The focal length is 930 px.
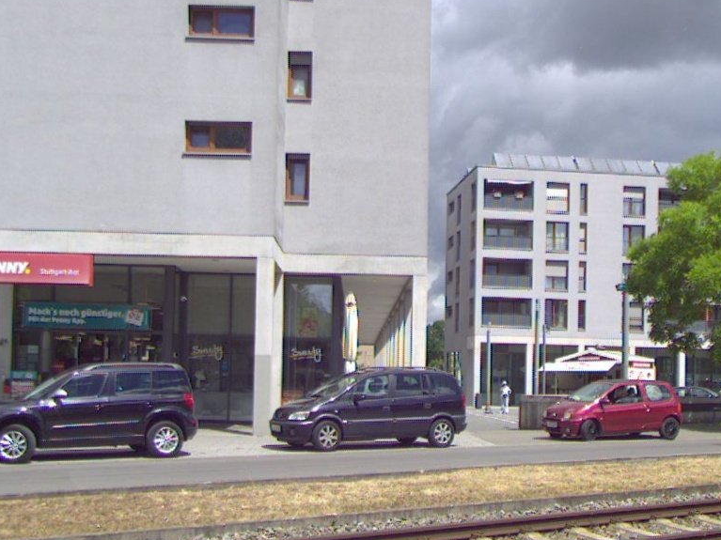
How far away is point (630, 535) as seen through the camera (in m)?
8.19

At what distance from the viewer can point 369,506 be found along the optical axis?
935cm

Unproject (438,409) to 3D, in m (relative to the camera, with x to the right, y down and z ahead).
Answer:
(1.72, 2.95, 20.09)

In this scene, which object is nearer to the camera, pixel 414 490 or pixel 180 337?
pixel 414 490

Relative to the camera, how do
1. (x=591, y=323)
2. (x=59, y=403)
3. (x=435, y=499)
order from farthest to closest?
(x=591, y=323), (x=59, y=403), (x=435, y=499)

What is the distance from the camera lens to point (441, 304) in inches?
3082

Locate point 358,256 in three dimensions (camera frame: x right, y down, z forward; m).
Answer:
(-0.05, -0.33, 25.94)

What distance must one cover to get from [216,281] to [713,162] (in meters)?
15.2

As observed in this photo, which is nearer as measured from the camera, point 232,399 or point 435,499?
point 435,499

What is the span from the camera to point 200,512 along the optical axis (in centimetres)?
910

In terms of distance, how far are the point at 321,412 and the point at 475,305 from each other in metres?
50.0

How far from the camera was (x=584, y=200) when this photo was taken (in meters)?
69.4

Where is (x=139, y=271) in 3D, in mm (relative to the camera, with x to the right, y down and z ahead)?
(-6697, 84, 28430)

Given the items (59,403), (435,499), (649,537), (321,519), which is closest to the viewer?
(649,537)

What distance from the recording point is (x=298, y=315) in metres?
27.4

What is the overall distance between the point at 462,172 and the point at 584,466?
196 feet

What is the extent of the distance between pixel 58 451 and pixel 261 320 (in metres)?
6.97

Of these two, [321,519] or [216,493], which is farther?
[216,493]

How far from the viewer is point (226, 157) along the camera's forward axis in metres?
23.0

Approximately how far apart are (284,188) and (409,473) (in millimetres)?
15035

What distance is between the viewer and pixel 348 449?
17.4m

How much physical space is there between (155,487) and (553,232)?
61.0 m

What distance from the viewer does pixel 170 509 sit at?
9.47 meters
